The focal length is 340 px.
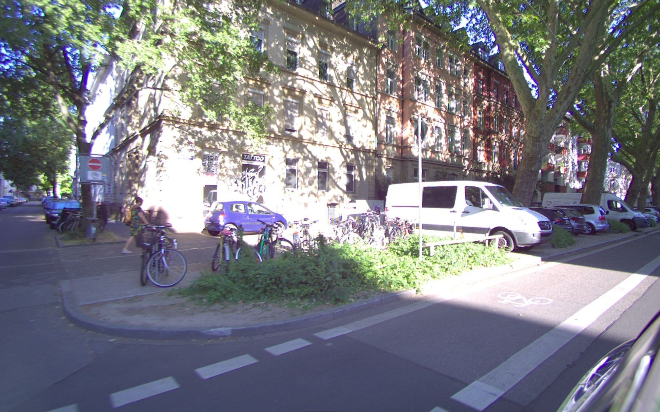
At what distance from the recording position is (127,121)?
2200 cm

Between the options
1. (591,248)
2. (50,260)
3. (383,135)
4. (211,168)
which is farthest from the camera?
(383,135)

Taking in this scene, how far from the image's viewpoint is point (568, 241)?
12.9m

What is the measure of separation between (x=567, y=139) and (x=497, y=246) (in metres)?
55.9

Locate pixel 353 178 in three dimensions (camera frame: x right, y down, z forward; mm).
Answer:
(1884, -1581, 23364)

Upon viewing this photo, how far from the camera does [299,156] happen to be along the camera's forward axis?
66.7ft

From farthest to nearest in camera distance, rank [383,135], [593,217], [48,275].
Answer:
[383,135], [593,217], [48,275]

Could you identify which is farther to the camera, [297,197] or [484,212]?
[297,197]

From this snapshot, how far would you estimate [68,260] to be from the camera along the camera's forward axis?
874 centimetres

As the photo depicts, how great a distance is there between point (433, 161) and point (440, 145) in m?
2.10

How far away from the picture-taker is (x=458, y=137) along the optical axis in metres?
31.1

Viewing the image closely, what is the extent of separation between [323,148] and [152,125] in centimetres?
964

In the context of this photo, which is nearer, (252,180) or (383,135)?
(252,180)

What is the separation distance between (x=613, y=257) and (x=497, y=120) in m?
30.7

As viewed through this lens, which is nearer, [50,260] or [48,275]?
[48,275]

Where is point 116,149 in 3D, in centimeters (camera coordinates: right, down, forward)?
(-1552, -375, 2527)

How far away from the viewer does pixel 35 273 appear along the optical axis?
7.08 metres

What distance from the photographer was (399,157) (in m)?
26.2

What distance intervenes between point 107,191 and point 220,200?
66.5 feet

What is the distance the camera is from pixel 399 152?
26419 mm

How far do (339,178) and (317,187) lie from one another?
194 centimetres

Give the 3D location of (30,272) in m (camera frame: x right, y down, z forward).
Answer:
(-6.31, 1.45, 7.28)

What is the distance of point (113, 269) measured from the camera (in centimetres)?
761
